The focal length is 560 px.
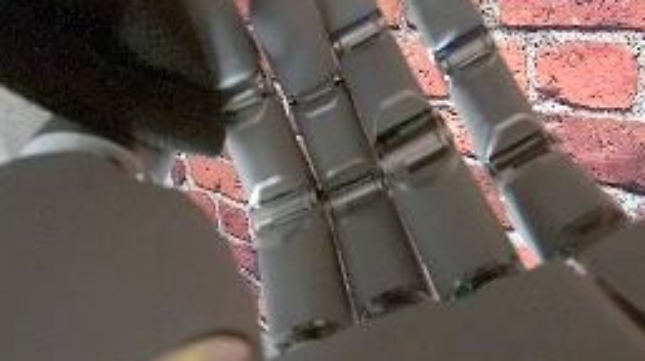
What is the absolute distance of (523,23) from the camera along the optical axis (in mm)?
521

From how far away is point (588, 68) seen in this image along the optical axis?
50.1 cm

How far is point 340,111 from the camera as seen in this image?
12.1 cm

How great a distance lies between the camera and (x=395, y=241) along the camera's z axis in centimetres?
10.9

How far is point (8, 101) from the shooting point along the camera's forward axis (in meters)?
0.920

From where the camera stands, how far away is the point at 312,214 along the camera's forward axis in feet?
0.377

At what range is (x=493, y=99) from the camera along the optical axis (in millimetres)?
117

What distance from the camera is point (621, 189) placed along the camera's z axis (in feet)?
1.710

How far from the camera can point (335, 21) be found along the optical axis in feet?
0.414
